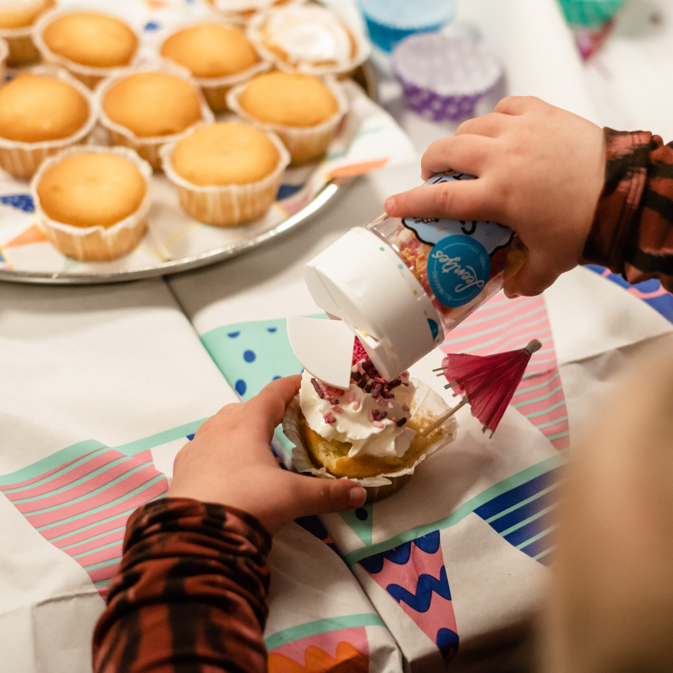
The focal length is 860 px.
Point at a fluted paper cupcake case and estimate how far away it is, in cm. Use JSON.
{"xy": [375, 482], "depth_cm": 34.0}
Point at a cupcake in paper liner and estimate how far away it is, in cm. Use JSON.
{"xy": [365, 429], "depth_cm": 33.6}
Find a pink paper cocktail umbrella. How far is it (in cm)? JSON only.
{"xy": [484, 383], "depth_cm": 36.5}
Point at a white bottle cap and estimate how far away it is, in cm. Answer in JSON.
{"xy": [366, 308], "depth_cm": 29.1}
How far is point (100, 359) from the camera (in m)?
0.39
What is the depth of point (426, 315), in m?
0.30
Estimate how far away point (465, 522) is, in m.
0.35
